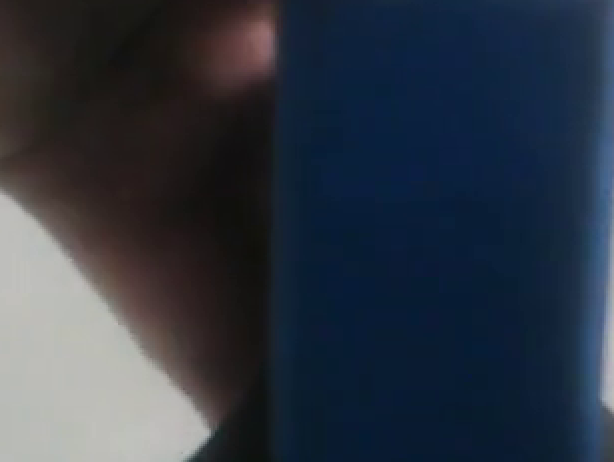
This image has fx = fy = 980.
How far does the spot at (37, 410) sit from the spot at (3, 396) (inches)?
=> around 0.8 inches
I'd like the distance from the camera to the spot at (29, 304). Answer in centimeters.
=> around 52.9 centimeters
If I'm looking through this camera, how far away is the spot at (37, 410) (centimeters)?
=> around 55.5 centimeters
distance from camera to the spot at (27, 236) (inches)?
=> around 20.1 inches
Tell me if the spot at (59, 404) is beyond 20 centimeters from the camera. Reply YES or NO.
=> YES
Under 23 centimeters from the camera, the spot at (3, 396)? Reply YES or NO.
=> NO
